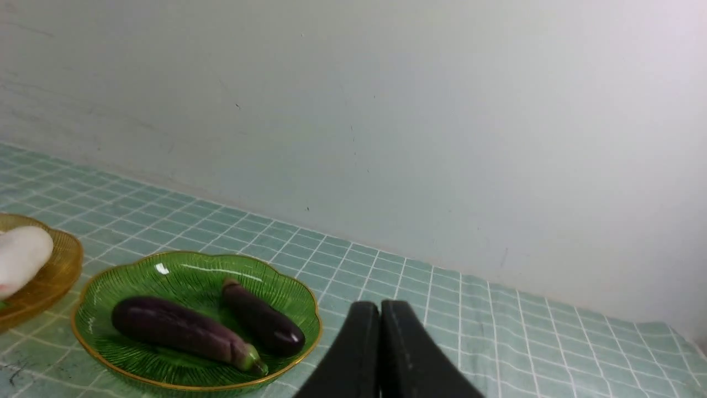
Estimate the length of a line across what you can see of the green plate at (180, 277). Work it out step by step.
Physical span: about 23.9 cm
Edges: (72, 323), (321, 323)
Span in pixels = 321 - 72 = 249 px
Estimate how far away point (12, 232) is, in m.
0.554
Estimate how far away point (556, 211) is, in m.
0.773
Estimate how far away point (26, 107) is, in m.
0.930
